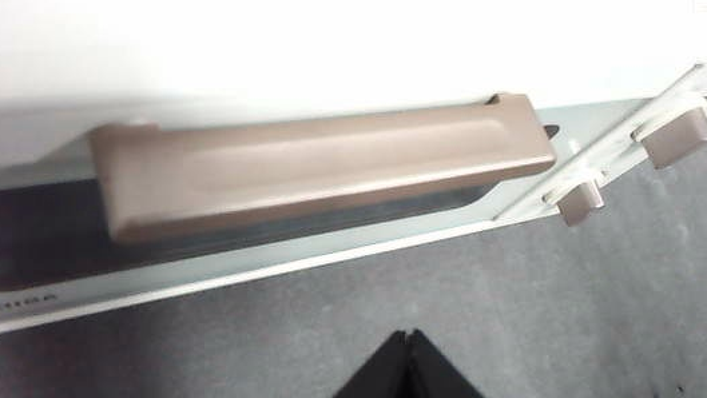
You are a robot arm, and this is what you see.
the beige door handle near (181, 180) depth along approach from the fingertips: 41 mm
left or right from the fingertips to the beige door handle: left
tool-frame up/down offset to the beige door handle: 29 mm up
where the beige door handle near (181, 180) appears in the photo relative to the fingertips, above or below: above
